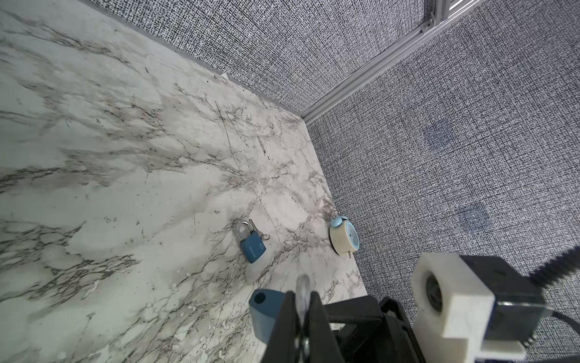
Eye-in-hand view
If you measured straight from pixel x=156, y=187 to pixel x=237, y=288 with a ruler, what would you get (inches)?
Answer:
about 6.5 inches
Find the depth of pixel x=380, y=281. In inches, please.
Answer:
about 26.1 inches
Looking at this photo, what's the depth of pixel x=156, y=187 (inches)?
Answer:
about 10.3 inches
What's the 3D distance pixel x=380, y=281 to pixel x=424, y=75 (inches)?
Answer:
about 24.3 inches
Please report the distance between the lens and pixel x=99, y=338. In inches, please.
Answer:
about 7.0 inches
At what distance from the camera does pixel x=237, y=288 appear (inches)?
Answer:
about 11.5 inches
